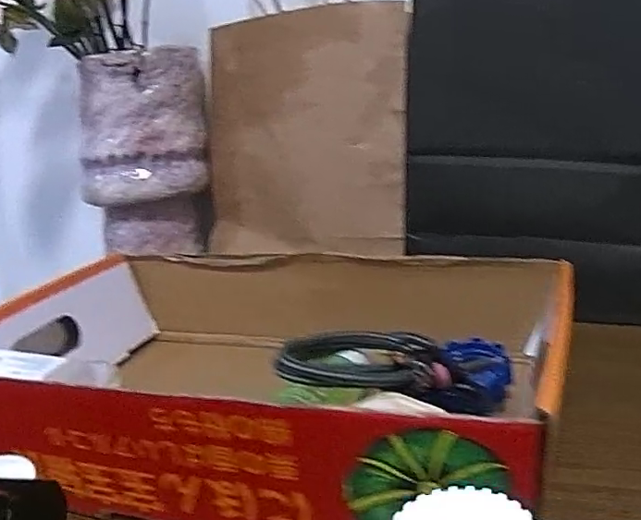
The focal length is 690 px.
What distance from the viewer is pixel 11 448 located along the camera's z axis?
0.294 meters

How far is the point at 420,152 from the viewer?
0.535 m

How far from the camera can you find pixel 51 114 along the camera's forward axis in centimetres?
80.8

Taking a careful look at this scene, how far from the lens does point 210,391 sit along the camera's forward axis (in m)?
0.425

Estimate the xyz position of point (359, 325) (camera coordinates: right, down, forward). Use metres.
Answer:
(0.026, 0.044, 0.462)

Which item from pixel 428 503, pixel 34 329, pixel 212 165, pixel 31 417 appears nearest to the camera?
pixel 428 503

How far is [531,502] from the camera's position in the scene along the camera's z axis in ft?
0.692

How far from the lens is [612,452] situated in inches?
12.18

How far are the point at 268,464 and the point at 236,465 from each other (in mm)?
14

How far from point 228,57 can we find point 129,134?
0.122 metres

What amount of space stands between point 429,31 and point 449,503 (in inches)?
17.50

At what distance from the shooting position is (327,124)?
0.606 metres

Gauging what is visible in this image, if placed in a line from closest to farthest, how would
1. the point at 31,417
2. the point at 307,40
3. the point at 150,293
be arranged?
the point at 31,417
the point at 150,293
the point at 307,40

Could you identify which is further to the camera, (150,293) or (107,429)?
(150,293)

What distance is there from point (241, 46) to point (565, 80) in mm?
314

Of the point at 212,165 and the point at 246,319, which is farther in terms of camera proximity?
the point at 212,165

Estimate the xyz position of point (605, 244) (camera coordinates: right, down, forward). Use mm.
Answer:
(213, -16, 490)

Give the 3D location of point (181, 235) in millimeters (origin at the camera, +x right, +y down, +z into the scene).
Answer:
(-138, -26, 675)

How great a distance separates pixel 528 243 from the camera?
514 mm

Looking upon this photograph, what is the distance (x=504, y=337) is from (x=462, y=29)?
0.802ft

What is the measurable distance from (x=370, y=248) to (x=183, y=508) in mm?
367

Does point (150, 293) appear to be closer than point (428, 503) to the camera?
No

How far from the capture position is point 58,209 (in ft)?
2.732
